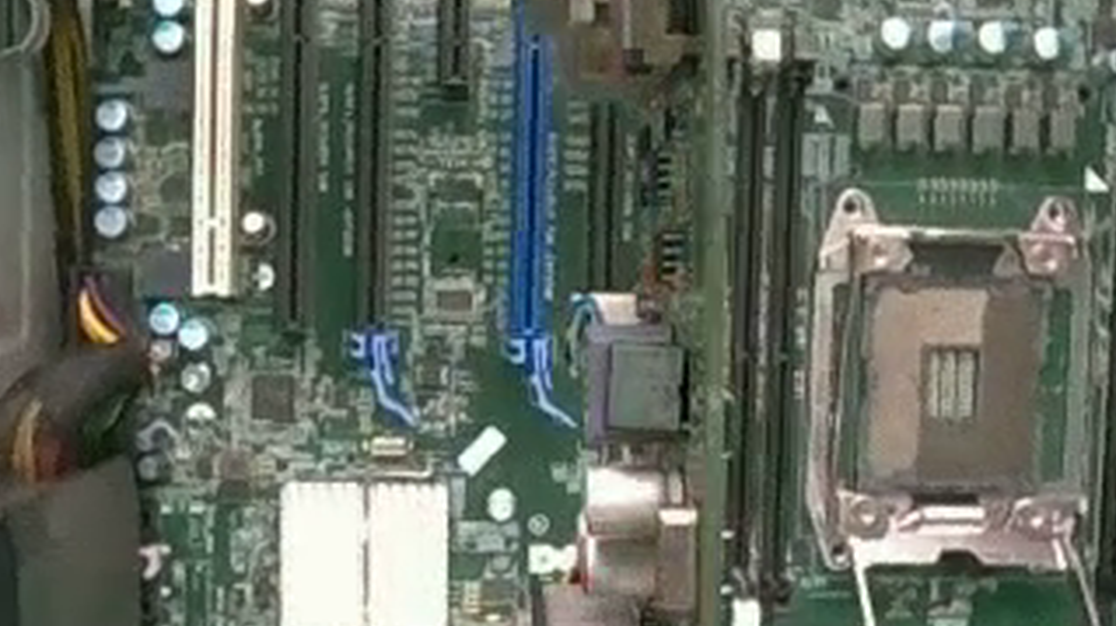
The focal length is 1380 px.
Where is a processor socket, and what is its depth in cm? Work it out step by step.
Location: (949, 386)
Edge pixels: (946, 552), (952, 227)
Span in the image = sqrt((952 - 946)**2 + (552 - 227)**2) = 325 px
True span ~ 8.7 cm
Distance = focal length * true span / span in the image = 1380 * 8.7 / 325 = 36.9 cm
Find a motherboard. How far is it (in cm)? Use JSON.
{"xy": [390, 236], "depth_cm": 36.5}
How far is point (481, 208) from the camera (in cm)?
36.7
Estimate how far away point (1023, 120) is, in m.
0.365
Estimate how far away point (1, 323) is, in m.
0.320
